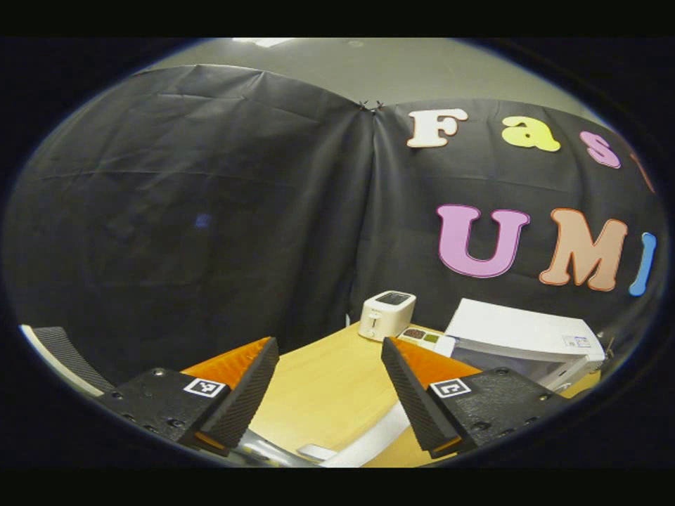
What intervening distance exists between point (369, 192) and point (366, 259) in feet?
1.087

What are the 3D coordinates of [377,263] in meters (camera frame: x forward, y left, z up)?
(0.926, -0.166, -0.048)

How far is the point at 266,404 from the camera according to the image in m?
0.349

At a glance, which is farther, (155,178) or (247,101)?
(247,101)

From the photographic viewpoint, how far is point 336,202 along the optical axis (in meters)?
0.872

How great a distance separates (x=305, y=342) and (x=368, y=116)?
123.8cm

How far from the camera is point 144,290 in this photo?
44.5 centimetres

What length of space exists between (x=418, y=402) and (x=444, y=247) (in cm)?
78.3

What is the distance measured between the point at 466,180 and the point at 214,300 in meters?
0.984

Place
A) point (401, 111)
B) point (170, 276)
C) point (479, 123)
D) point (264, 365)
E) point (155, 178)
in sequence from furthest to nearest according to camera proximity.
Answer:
1. point (401, 111)
2. point (479, 123)
3. point (170, 276)
4. point (155, 178)
5. point (264, 365)

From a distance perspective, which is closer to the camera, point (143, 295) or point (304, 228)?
point (143, 295)

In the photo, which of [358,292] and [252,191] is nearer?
[252,191]

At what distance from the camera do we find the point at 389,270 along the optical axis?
89.8 cm

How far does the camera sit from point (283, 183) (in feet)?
2.284

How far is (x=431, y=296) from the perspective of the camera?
79.8 centimetres

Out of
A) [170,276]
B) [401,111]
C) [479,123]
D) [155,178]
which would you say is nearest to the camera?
[155,178]

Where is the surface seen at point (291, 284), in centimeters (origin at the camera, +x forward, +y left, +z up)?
(78.0, 16.4, -12.9)

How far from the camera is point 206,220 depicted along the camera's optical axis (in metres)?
0.553

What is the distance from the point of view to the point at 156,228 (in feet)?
1.489

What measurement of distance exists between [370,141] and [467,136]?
445mm

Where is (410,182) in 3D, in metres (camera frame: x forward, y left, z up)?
(0.841, -0.297, 0.327)

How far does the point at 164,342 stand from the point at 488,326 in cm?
87.1

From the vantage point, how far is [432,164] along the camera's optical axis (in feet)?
2.535
